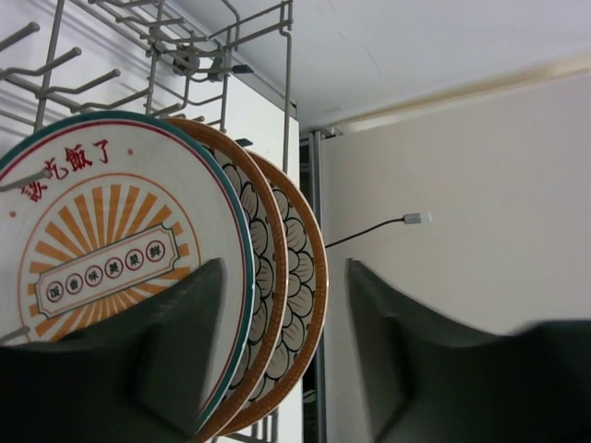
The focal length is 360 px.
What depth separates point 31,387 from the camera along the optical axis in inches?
1.86

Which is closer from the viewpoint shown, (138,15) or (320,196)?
(138,15)

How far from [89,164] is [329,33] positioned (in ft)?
1.56

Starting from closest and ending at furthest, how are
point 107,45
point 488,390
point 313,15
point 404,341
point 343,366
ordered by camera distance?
point 488,390 < point 404,341 < point 107,45 < point 313,15 < point 343,366

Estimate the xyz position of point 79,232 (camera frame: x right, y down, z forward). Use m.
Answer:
(-0.129, 0.006, 0.212)

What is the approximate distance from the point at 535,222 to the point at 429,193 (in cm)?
20.2

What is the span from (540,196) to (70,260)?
0.74 metres

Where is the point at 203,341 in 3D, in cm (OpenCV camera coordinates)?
(-3.1, 3.9, 11.9)

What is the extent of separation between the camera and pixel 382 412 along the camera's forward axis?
88 mm

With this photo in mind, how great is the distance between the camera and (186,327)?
3.96 inches

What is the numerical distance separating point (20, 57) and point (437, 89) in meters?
0.71

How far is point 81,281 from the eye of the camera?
0.21 metres

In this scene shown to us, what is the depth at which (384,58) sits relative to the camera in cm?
64.2

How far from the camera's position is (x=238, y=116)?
21.21 inches

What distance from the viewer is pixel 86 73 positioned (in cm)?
33.6

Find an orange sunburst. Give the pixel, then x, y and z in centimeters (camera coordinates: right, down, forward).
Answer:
[102,249], at (-11.5, 1.6, 21.0)

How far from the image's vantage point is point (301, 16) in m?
0.53

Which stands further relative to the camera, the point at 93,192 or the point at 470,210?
the point at 470,210
